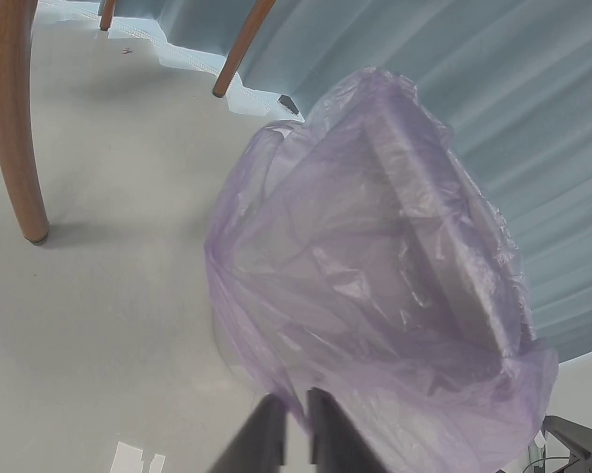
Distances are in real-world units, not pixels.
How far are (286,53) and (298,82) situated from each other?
0.094 meters

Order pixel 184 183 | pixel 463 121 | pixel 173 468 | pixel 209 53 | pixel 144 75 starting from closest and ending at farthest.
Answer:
pixel 173 468, pixel 184 183, pixel 144 75, pixel 463 121, pixel 209 53

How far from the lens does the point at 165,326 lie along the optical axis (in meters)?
0.210

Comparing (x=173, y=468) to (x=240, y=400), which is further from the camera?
(x=240, y=400)

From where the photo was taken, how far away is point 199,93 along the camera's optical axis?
0.445m

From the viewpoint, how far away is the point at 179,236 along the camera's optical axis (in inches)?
10.71

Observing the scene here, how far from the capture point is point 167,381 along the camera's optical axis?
183 mm

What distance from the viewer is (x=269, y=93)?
1.809 feet

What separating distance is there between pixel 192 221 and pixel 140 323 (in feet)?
0.460

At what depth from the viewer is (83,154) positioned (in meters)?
0.241

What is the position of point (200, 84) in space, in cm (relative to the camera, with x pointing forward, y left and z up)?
(46.4, 20.0, 33.2)

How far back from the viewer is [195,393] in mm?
192

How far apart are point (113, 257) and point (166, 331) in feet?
0.309

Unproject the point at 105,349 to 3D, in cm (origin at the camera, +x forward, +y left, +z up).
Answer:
(16.5, 17.1, -9.6)

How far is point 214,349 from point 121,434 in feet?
0.401

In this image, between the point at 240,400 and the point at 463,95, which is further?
the point at 463,95

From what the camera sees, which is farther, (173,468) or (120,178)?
(120,178)

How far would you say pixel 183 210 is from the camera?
293 mm

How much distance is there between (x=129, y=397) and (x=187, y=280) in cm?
13.3

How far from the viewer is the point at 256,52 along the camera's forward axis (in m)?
0.443

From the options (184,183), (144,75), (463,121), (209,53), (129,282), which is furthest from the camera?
(209,53)

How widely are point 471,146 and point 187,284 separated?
720 millimetres

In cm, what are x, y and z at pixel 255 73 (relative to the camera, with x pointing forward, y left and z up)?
(47.3, 8.4, 35.2)
